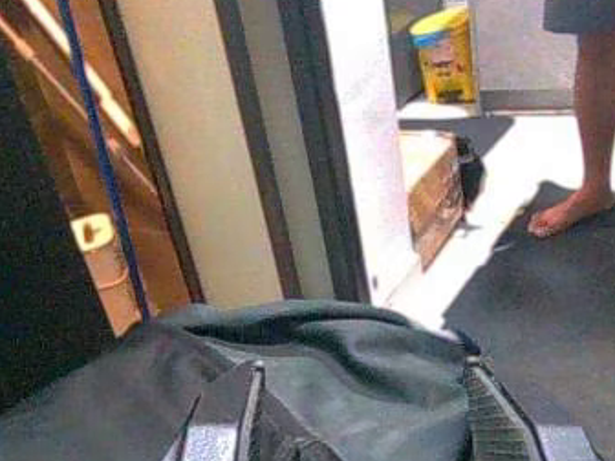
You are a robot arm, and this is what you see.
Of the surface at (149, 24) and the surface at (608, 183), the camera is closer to the surface at (149, 24).
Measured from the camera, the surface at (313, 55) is 103.5 cm away.
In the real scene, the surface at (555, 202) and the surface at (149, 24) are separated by 87.0 cm, point to point.
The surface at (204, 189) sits 105.9 cm from the camera.
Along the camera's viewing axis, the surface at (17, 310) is 45.0 cm out.
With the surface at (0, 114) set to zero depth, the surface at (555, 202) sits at 103.5 cm.
